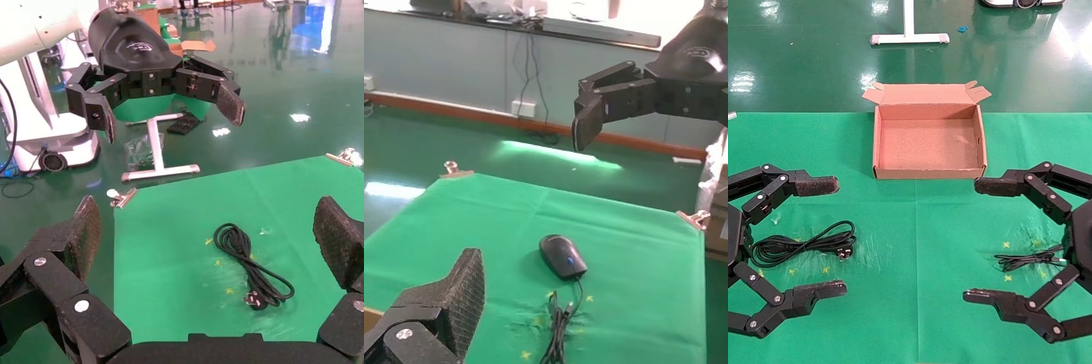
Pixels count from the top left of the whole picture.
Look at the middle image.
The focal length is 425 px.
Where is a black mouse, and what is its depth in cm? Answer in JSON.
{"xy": [562, 256], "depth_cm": 72.8}
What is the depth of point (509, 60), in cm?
291.7
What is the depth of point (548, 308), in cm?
65.7
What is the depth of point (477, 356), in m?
0.570
